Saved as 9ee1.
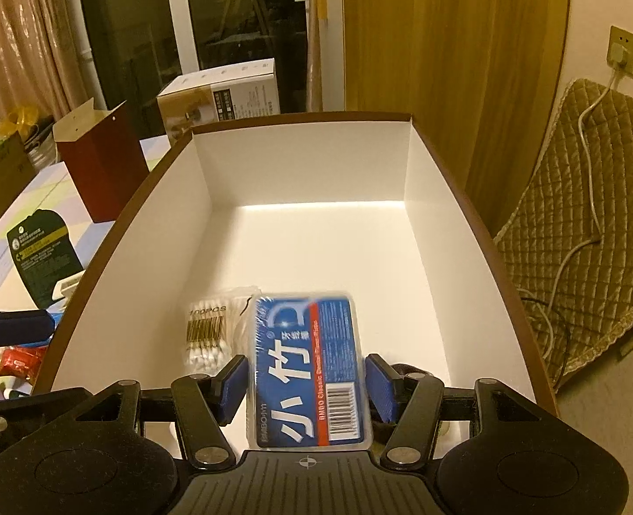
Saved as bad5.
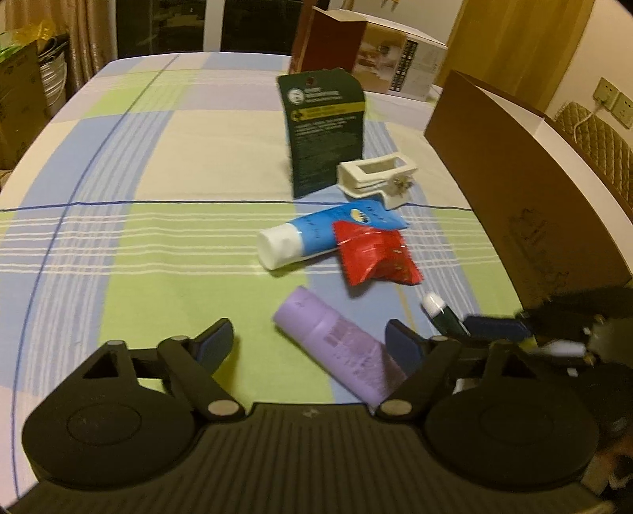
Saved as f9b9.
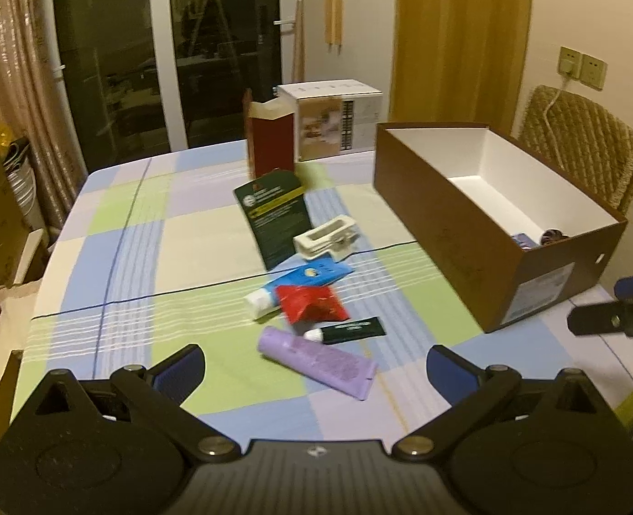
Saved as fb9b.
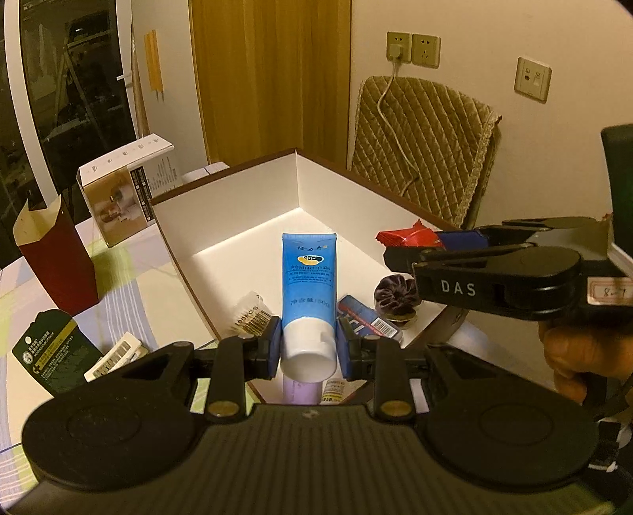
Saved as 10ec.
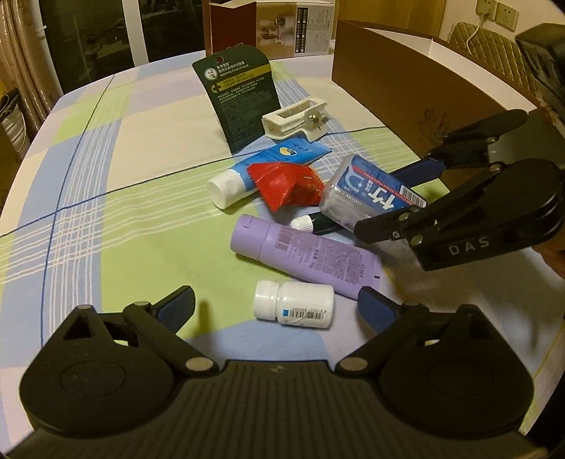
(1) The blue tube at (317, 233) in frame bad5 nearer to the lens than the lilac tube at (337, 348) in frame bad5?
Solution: no
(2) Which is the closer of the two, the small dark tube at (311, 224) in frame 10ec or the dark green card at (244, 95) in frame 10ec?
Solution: small dark tube
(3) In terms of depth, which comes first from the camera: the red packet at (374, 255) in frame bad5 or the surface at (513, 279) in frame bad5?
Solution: red packet at (374, 255) in frame bad5
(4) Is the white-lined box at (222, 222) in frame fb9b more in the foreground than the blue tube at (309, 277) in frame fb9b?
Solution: no
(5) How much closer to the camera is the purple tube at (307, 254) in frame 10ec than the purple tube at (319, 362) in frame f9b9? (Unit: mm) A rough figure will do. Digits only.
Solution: 123
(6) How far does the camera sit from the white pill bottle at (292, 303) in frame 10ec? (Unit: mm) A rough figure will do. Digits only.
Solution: 147
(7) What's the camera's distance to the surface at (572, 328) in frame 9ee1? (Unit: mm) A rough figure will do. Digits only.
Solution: 466
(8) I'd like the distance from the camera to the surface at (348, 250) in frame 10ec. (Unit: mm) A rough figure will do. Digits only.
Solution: 185
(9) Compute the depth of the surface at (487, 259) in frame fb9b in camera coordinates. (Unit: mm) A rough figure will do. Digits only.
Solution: 124
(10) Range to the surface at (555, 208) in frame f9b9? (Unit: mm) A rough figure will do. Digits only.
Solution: 445
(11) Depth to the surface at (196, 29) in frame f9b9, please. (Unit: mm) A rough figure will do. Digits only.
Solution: 1428
